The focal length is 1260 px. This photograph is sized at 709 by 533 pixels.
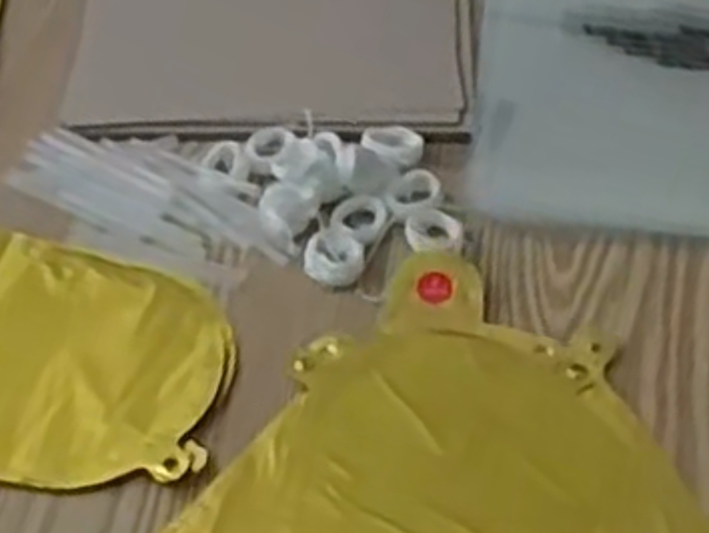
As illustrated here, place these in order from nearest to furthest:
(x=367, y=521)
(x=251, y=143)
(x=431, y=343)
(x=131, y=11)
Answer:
(x=367, y=521)
(x=431, y=343)
(x=251, y=143)
(x=131, y=11)

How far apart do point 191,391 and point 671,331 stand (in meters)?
0.201

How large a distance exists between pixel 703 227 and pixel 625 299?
2.31 inches

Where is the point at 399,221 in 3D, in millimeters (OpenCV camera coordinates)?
(20, -20, 565)

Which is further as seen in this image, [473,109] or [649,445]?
[473,109]

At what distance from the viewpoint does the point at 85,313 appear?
0.542 meters

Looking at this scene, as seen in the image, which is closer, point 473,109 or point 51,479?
point 51,479

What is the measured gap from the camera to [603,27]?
64.7cm

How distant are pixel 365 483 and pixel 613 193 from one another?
0.190m

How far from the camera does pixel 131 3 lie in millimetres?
683

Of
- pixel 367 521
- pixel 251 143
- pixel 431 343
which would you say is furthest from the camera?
pixel 251 143

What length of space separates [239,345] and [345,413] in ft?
0.189

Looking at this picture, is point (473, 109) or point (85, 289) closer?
point (85, 289)

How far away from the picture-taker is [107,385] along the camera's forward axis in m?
0.513

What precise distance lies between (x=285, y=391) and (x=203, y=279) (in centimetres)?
7.5

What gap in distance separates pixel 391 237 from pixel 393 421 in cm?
9.7

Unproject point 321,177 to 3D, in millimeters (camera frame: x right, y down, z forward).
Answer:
(-15, -40, 570)

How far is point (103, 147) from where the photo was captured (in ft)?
1.994

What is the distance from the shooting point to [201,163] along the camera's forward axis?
592 millimetres

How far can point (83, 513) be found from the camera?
0.481 m

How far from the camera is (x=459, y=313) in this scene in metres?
0.533

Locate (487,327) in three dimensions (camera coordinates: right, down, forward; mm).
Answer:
(56, 26, 528)

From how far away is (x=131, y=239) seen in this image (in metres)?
0.570
